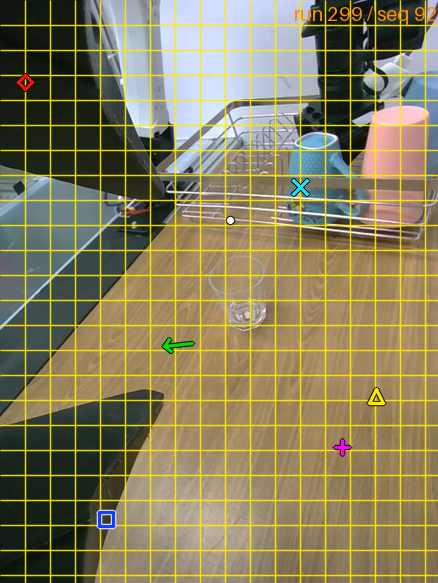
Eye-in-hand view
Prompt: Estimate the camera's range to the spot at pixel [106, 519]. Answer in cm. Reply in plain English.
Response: Approximately 8.5 centimeters.

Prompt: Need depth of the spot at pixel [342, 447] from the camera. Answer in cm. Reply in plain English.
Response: 31.0 centimeters.

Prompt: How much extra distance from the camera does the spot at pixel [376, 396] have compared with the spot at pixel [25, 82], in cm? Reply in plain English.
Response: 27.0 centimeters.

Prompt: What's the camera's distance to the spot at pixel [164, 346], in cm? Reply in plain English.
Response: Maybe 44.1 centimeters.

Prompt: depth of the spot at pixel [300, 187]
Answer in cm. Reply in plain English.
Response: Close to 46.7 centimeters.

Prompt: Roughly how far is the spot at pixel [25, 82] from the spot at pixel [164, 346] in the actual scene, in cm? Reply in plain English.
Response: Just about 38.9 centimeters.

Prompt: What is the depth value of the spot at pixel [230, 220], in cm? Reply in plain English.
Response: Depth: 61.4 centimeters.

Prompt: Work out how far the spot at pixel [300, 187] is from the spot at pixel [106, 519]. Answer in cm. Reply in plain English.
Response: Around 45.1 centimeters, point to point.

